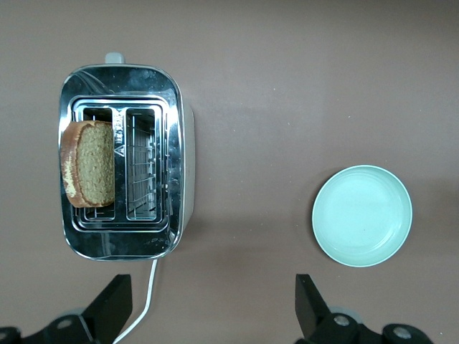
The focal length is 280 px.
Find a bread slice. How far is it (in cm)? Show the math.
Position in the image: (87, 141)
Opposite edges: (86, 121), (88, 207)
Size in pixels = √((88 - 86)² + (207 - 121)²) = 86 px
Physical size ≈ 9.8 cm
Distance from the camera = focal length · physical size / size in pixels = 280 · 9.8 / 86 = 31.9 cm
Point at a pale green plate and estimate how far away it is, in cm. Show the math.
Position in the image: (362, 211)
Opposite edges: (325, 252), (398, 180)
Size in pixels = √((398 - 325)² + (252 - 180)²) = 103 px
Physical size ≈ 19.8 cm
Distance from the camera = focal length · physical size / size in pixels = 280 · 19.8 / 103 = 53.8 cm
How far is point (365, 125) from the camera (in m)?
0.543
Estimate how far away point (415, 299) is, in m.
0.571
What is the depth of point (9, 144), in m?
0.509
